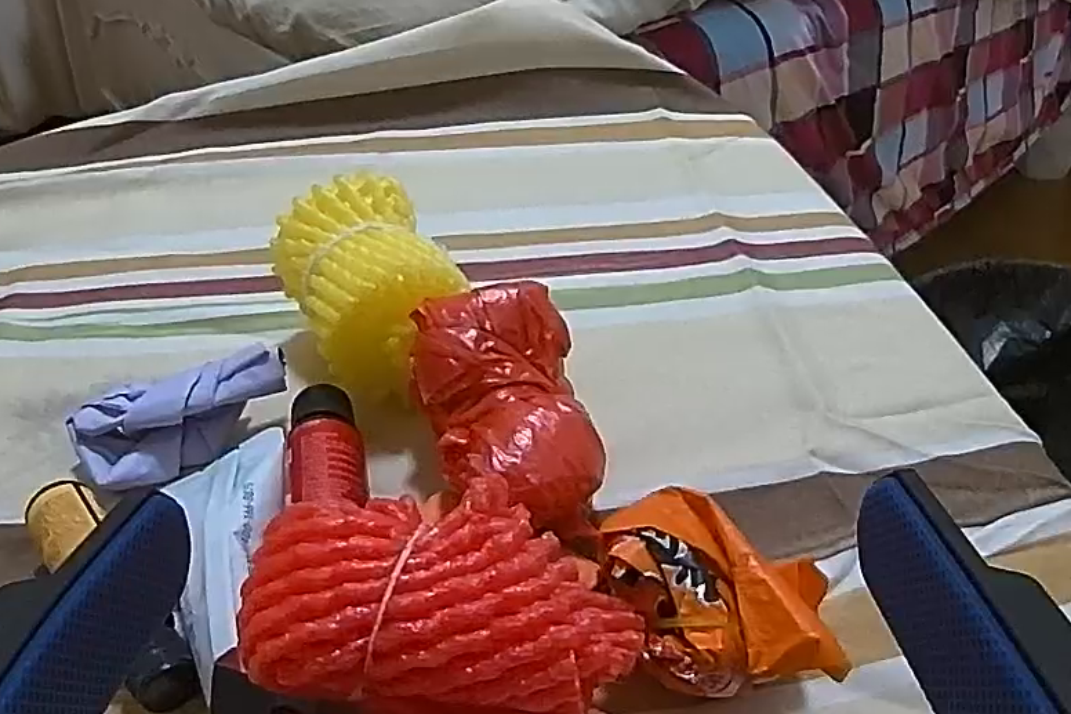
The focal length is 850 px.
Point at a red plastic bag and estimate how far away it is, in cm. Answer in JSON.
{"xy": [487, 358], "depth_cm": 22.8}
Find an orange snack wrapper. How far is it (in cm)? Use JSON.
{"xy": [732, 619], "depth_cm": 16.6}
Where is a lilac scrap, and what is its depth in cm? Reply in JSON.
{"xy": [149, 432], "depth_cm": 24.3}
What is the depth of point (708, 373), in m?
0.275
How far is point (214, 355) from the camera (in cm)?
28.9
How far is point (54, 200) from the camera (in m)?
0.383
